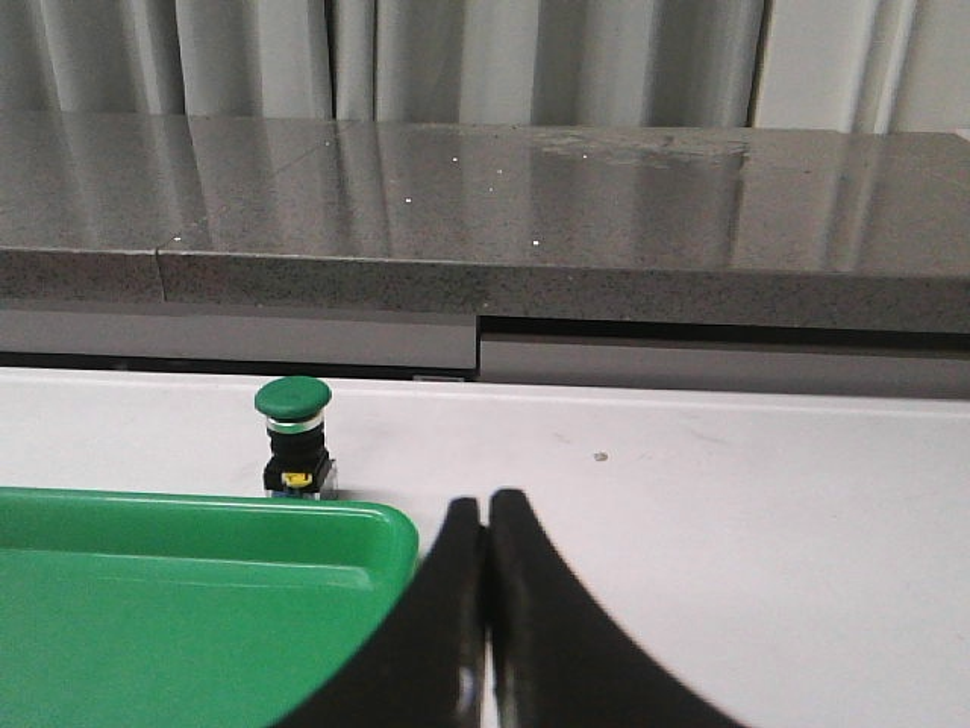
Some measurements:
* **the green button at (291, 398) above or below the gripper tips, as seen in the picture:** above
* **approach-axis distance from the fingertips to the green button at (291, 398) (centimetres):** 24.9
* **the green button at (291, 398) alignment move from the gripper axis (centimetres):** left: 10.1 and down: 8.8
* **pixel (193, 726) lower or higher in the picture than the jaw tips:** lower
